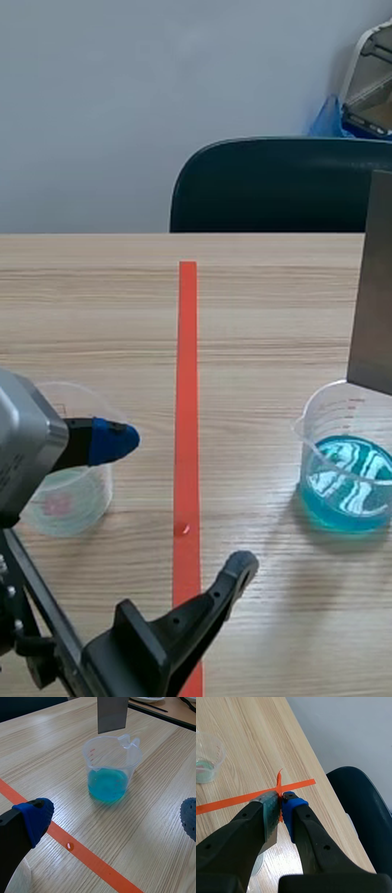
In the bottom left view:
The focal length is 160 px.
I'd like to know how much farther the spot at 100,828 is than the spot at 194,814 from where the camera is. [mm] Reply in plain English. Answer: Roughly 169 millimetres.
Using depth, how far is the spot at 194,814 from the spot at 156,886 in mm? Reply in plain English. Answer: Close to 160 millimetres.
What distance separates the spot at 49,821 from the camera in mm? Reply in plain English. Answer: The camera is 110 millimetres from the spot at 49,821.
